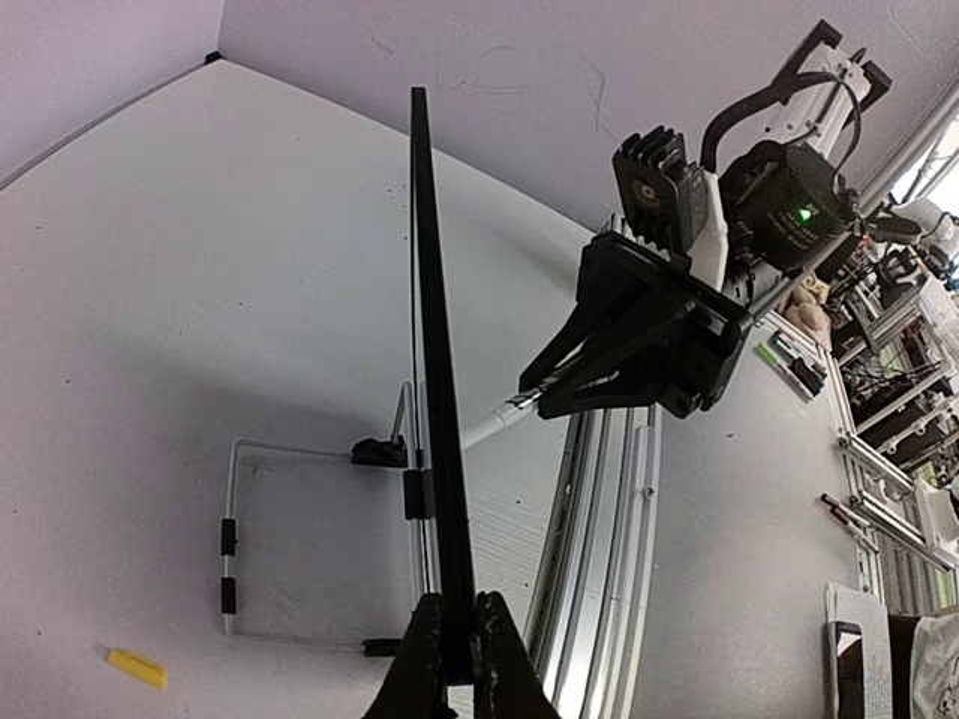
The gap from the gripper tips to the yellow marker cap is around 30.7 cm.
